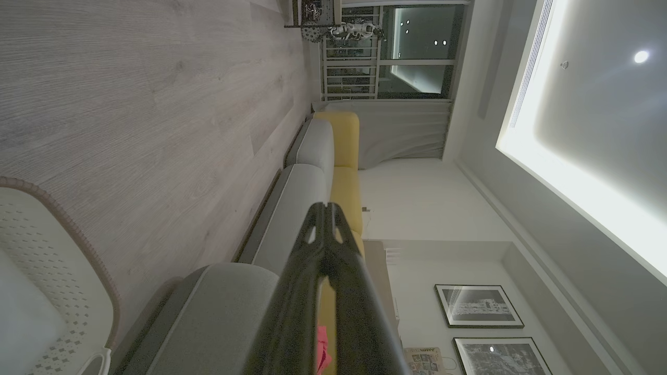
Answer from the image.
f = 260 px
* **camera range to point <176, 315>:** 59.0 centimetres
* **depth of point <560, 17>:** 268.7 centimetres
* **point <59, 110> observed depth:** 43.1 centimetres
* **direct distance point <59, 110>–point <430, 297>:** 270.6 centimetres
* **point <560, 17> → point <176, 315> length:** 419.5 centimetres
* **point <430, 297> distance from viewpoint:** 237.2 centimetres
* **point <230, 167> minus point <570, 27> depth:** -141.3 centimetres
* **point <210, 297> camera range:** 63.6 centimetres
